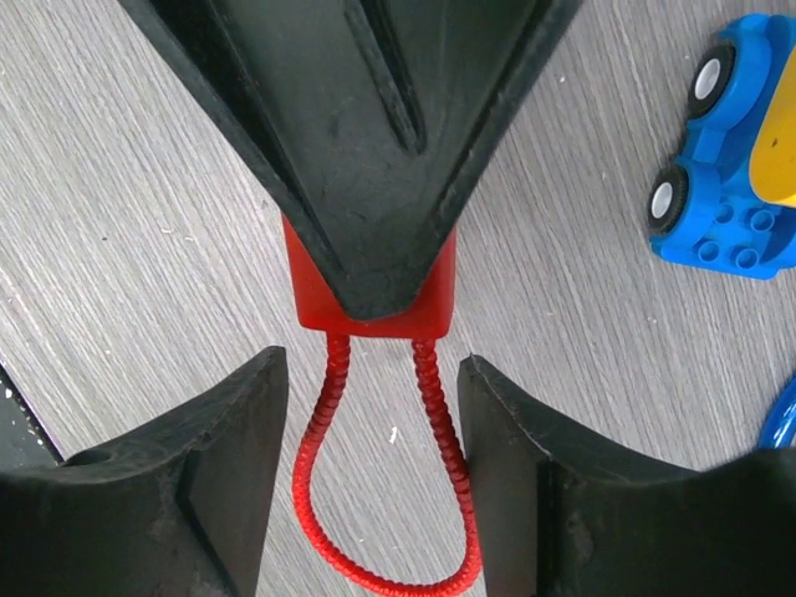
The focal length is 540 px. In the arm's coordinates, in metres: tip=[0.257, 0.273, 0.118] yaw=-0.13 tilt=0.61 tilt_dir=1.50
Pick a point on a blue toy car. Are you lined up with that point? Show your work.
Blue toy car: pixel (721, 230)
Spot straight below the gripper: (385, 275)
Gap right in the picture ~ 0.139 m
Gap up in the picture ~ 0.026 m
Picture right, in the arm's axes = (cos(yaw), sin(yaw)) = (cos(-0.13), sin(-0.13)) = (0.992, -0.130)
Picture up, in the arm's axes = (-sin(yaw), cos(yaw)) = (0.130, 0.992)
Move = gap right * picture right + gap up * picture up = 0.139 * (0.992, -0.130) + 0.026 * (0.130, 0.992) = (0.141, 0.008) m
Goal = tip + move = (0.257, 0.273) + (0.141, 0.008) = (0.398, 0.281) m
Distance to move = sqrt(0.141**2 + 0.008**2) = 0.141 m
Lined up (within 0.02 m)? 0.141 >= 0.02, so no
